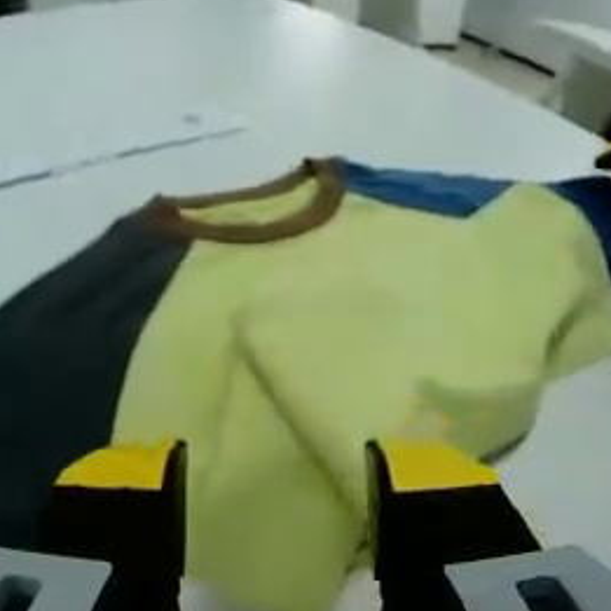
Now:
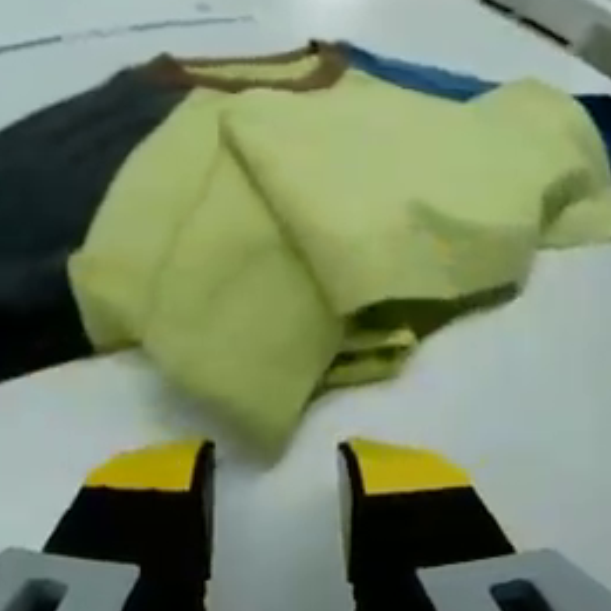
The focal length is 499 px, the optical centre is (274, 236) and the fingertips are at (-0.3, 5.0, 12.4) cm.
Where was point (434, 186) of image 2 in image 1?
[440, 342]
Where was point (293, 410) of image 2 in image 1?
[323, 601]
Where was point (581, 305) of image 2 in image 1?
[589, 425]
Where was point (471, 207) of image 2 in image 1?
[478, 368]
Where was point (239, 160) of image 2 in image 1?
[247, 337]
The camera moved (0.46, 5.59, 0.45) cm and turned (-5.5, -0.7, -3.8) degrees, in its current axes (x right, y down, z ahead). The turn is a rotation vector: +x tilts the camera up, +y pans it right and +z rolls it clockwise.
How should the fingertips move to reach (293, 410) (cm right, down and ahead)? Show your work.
Match in image 1: (323, 601)
Lens distortion: too large to triangulate
Depth: about 13.4 cm
Right of the camera: about 0.5 cm
Down from the camera: about 4.9 cm
Offset = (right, down, depth) - fingertips = (0.5, 4.9, 13.4) - (-0.3, 5.0, 12.4) = (0.8, -0.1, 1.0) cm
If I closed now, would that point be between the fingertips? maybe
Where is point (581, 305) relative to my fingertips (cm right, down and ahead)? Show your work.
Match in image 1: (589, 425)
Lens distortion: too large to triangulate
Depth: about 19.2 cm
Right of the camera: about 13.8 cm
Down from the camera: about 3.1 cm
Offset = (right, down, depth) - fingertips = (13.8, 3.1, 19.2) - (-0.3, 5.0, 12.4) = (14.1, -1.9, 6.8) cm
If I closed now, would that point be between the fingertips? no
